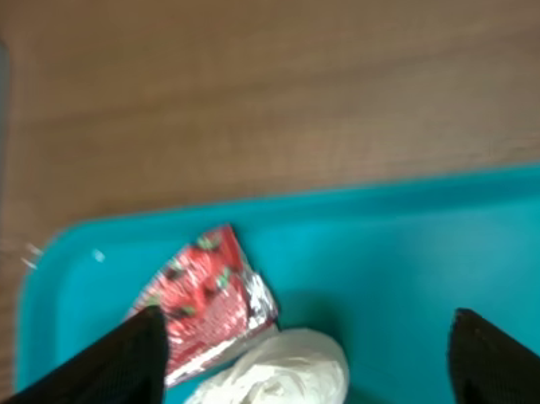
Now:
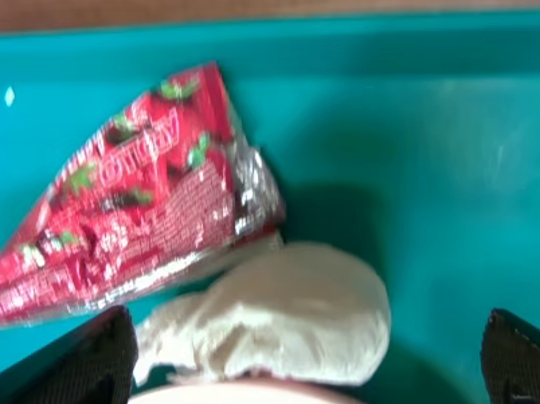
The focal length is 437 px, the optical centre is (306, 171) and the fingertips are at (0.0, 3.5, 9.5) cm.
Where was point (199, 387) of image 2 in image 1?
out of view
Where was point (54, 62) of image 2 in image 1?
[131, 233]
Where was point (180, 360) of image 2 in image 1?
out of view
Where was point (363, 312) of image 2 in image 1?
[325, 360]
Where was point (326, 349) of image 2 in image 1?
[306, 385]
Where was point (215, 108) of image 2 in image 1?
[231, 251]
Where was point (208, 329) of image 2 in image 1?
[237, 385]
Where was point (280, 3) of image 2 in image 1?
[268, 184]
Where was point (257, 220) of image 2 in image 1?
[261, 317]
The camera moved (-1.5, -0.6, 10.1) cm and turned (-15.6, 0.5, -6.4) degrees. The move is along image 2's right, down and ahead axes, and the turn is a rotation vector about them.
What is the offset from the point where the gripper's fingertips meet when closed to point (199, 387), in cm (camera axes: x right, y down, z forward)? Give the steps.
In image 1: out of view, so can't triangulate
Estimated depth ≈ 13.2 cm
Right of the camera = (x - centre x) · depth / focal length = (199 - 306) · 13.2 / 437 = -3.2 cm
Down from the camera = (y - centre y) · depth / focal length = (387 - 171) · 13.2 / 437 = 6.5 cm
From the fingertips = (right, down, depth) - fingertips = (-3.2, 6.5, 13.2) - (0.0, 3.5, 9.5) = (-3.2, 3.0, 3.7) cm
Is that point where the fingertips would close? no
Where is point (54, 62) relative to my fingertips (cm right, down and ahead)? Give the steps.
In image 1: (131, 233)
Lens distortion: small
Without the rotation = (131, 233) rotated by (15.6, -0.5, 6.4) degrees = (127, 93)
Disparity in x = 127 - 54 = 73 px
Pixels from centre = 127 - 306 = -179 px
Depth = (focal length · move right - pixels from centre · move ahead) / disparity = (437 · (-1.5) - (-179) · 10.1) / 73 = (-655.5 - (-1807.9)) / 73 = 1152.4 / 73 = 15.8 cm
Right of the camera = (x - centre x) · depth / focal length = (54 - 306) · 15.8 / 437 = -9.1 cm
Down from the camera = (y - centre y) · depth / focal length = (62 - 171) · 15.8 / 437 = -3.9 cm
From the fingertips = (right, down, depth) - fingertips = (-9.1, -3.9, 15.8) - (0.0, 3.5, 9.5) = (-9.1, -7.4, 6.3) cm
Is that point where the fingertips would close? no
